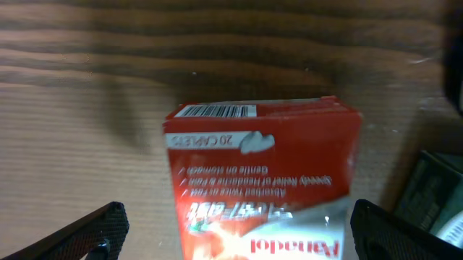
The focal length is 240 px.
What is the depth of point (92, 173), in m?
0.13
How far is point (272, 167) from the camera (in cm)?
8.7
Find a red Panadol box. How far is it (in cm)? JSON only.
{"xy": [262, 152], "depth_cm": 8.5}
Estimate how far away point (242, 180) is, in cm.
9.0
